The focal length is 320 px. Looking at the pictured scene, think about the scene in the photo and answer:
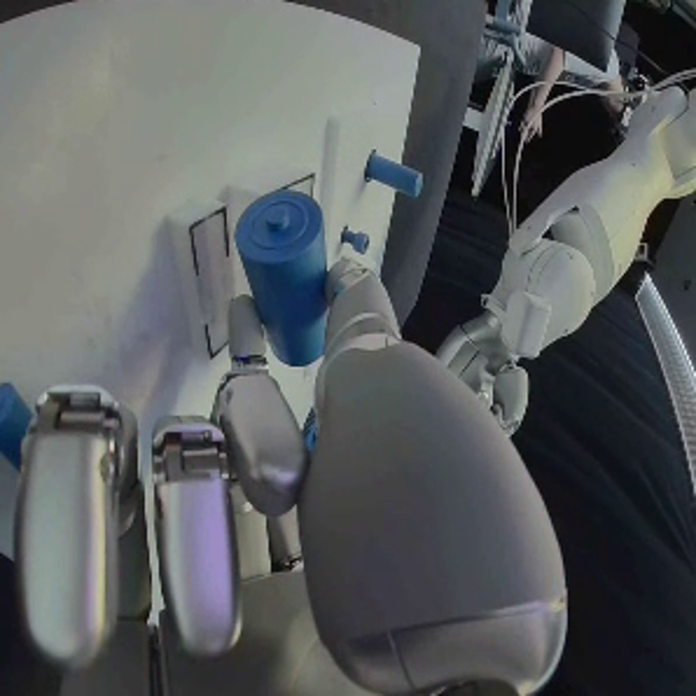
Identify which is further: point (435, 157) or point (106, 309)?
point (435, 157)

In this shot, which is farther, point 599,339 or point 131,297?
point 599,339

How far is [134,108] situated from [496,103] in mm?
1749

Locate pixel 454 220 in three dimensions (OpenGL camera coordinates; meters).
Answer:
(0.700, 0.673, -1.975)

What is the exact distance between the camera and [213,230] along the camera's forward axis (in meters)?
0.109

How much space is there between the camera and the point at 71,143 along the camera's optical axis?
0.060m

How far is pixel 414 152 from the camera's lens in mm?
354

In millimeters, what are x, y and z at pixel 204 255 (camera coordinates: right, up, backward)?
(-54, 29, -110)

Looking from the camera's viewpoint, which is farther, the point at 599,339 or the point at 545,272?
the point at 599,339

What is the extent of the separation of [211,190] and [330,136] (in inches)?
3.50

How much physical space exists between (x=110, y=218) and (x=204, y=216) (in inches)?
1.30

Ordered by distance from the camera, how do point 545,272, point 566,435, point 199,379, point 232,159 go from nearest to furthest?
point 232,159 < point 199,379 < point 545,272 < point 566,435

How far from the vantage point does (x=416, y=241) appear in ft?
1.801

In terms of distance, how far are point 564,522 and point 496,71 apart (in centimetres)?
164.5

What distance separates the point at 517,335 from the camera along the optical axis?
0.286 meters

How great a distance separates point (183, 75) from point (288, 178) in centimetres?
5.9

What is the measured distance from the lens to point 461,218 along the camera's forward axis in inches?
79.28

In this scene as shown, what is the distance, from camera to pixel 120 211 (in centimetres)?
8.3

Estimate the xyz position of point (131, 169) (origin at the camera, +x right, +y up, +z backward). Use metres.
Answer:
(-0.068, 0.048, -0.081)

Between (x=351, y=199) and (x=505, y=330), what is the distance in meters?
0.190

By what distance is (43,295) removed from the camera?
0.215 feet

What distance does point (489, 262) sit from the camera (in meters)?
1.782

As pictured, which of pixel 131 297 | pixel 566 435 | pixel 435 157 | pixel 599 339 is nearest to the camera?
pixel 131 297
